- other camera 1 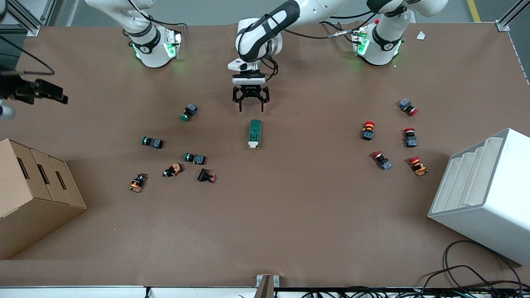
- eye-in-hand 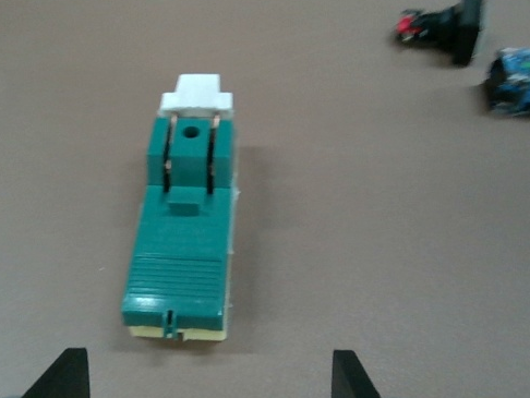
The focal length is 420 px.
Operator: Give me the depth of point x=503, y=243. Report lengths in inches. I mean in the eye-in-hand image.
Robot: 9.5
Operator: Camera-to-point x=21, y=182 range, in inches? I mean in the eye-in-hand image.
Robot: 9.7
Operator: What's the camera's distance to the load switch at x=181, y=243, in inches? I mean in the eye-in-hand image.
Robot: 7.5
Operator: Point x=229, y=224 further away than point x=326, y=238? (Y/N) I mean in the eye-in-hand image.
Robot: N.
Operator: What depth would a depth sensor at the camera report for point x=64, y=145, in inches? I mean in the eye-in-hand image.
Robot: 10.6
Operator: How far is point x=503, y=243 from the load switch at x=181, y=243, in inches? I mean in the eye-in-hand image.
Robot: 7.0
